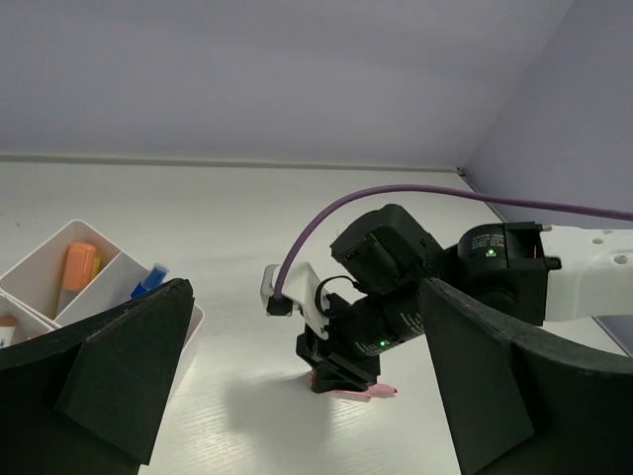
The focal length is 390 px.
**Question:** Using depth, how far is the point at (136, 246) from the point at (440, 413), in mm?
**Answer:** Roughly 460 millimeters.

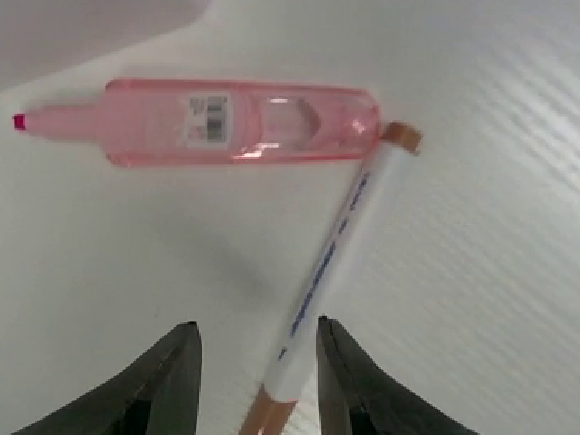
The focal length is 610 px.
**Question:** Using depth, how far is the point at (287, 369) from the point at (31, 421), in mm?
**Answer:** Roughly 95 millimeters.

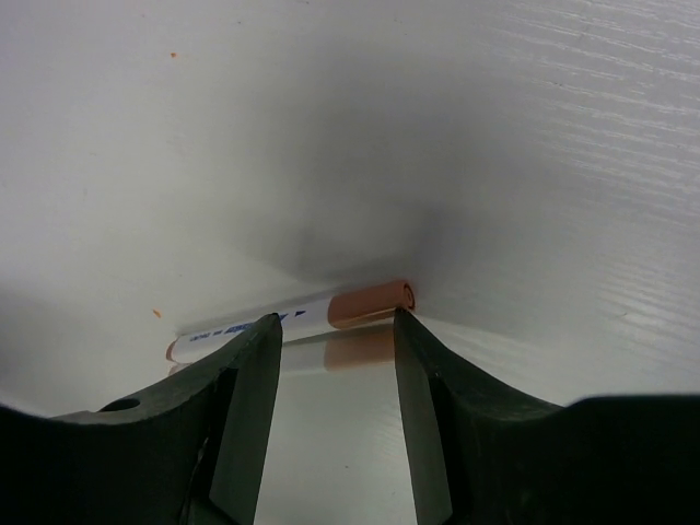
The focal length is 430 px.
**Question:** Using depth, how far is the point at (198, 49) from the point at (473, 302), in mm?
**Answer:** Roughly 124 millimeters.

